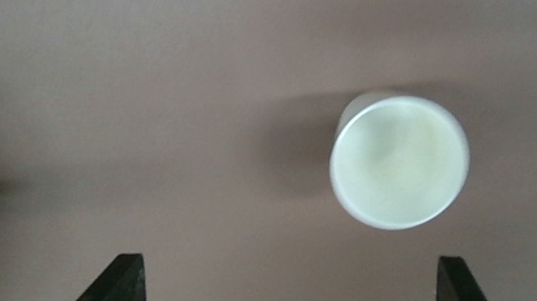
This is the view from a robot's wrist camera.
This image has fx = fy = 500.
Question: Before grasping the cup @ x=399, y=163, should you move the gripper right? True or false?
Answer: true

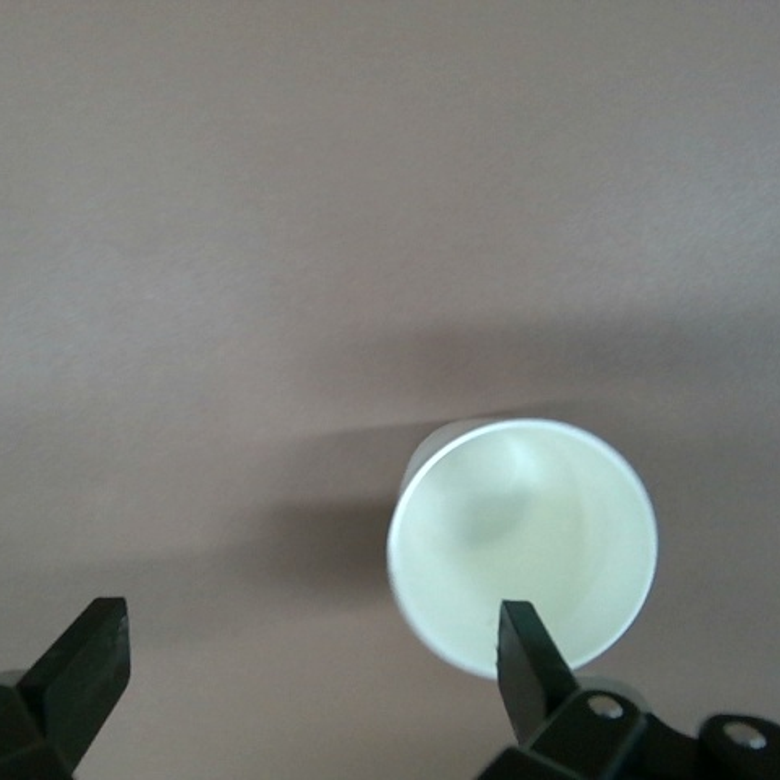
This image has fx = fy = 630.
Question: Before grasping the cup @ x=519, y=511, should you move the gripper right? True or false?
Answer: true

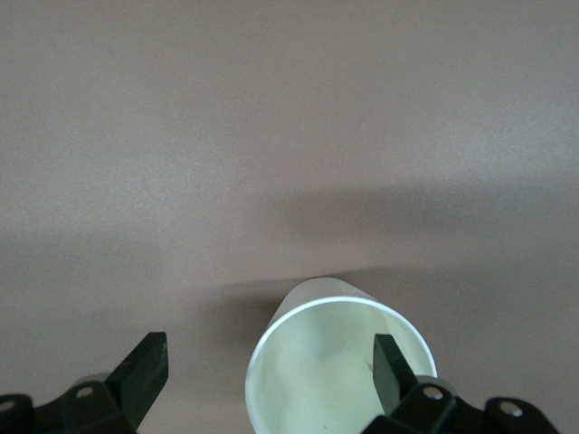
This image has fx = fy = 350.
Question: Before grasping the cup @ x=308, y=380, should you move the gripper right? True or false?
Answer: true

